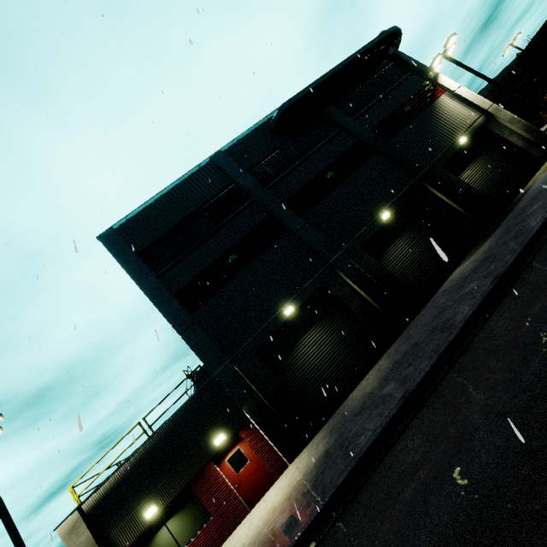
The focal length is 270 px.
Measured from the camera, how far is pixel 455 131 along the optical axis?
18.1 metres

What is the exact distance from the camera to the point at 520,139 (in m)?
17.8

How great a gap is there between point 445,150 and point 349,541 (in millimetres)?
20003

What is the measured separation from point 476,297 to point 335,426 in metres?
6.78

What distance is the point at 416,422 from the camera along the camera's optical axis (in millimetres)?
6648

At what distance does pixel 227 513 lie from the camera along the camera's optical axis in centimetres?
1094

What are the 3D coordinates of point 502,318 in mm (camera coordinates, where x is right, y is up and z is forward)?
(6001, -1173, 7152)

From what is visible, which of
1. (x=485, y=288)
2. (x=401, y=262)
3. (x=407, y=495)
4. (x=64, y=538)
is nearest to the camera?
(x=407, y=495)

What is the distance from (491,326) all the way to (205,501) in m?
12.2

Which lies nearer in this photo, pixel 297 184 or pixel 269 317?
pixel 269 317

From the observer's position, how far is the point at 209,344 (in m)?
13.1

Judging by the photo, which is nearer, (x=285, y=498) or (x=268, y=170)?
(x=285, y=498)

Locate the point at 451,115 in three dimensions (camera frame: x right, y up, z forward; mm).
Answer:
(12125, 10729, 18609)

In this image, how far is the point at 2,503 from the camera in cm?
1035

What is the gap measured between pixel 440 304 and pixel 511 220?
5.82 meters

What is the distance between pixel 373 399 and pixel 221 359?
6.82m

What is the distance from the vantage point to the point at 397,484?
5469 millimetres

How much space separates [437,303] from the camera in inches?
480

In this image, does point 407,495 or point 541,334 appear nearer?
point 407,495

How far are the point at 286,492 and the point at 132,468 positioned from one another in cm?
679

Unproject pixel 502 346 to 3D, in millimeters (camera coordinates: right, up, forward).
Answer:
(5192, -1659, 6211)

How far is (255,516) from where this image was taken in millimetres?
9945

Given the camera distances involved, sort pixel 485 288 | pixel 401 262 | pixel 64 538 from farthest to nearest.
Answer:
pixel 401 262 → pixel 64 538 → pixel 485 288
